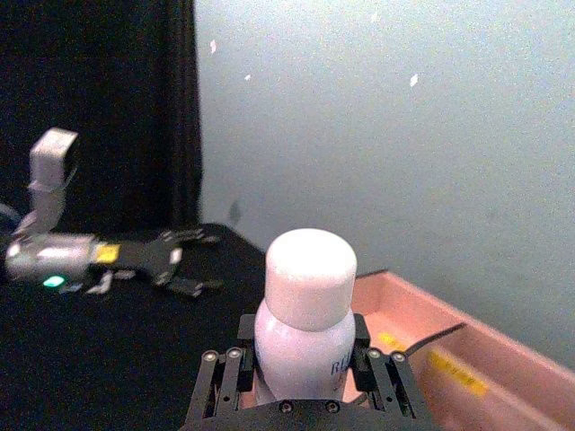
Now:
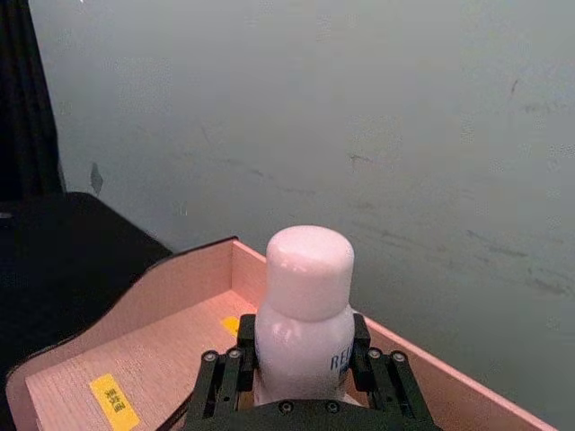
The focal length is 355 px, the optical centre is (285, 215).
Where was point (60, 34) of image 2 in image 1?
[221, 99]
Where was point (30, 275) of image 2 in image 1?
hidden
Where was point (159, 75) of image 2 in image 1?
[311, 137]
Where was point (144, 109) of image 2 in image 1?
[292, 161]
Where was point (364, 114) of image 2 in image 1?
[502, 181]
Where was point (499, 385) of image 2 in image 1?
out of view
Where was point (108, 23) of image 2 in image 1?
[268, 95]
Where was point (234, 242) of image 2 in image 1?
[386, 274]
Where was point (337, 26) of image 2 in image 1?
[482, 114]
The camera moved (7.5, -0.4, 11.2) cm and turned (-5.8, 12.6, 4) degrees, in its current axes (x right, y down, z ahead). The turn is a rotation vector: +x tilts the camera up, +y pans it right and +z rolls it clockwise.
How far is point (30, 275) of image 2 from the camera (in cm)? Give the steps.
Match in image 1: hidden, so can't triangulate
Estimated depth ≈ 48.9 cm
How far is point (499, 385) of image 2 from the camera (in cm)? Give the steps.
Match in image 1: out of view, so can't triangulate
Estimated depth ≈ 27.2 cm
